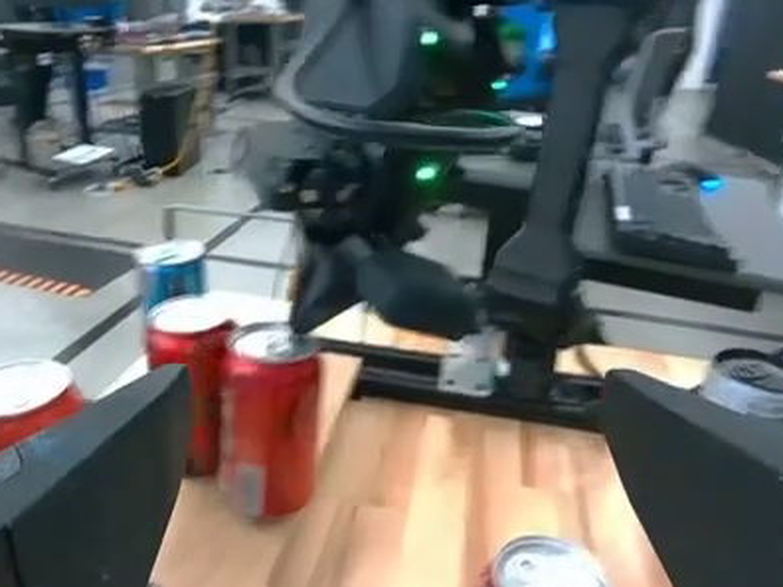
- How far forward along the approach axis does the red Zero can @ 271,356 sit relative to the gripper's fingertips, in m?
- 0.263m
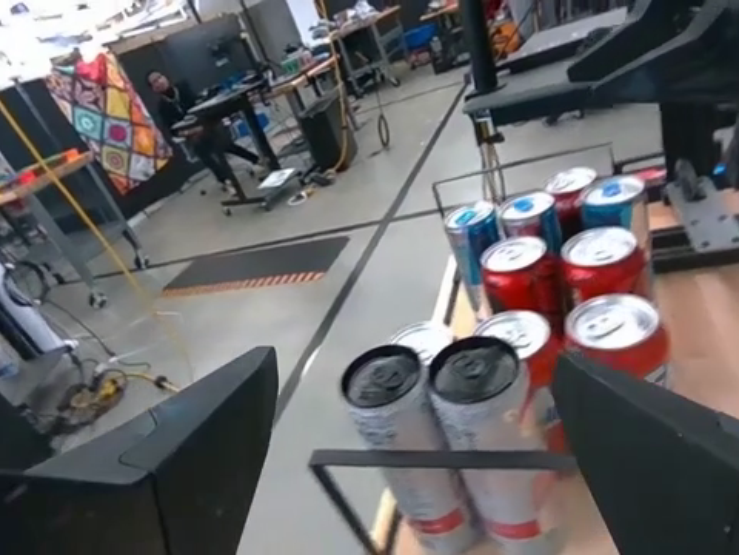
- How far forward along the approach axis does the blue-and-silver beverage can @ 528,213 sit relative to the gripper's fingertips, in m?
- 0.360m
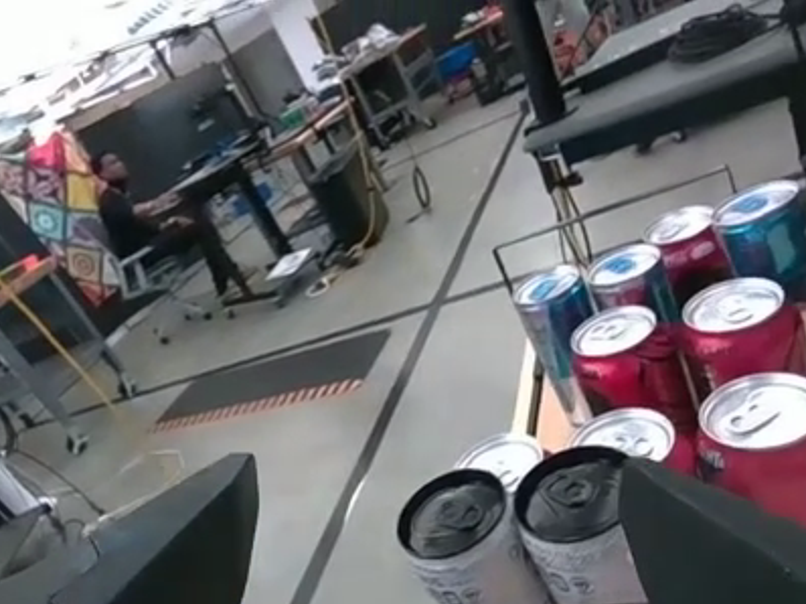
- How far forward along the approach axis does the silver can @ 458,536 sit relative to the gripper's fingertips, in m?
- 0.150m
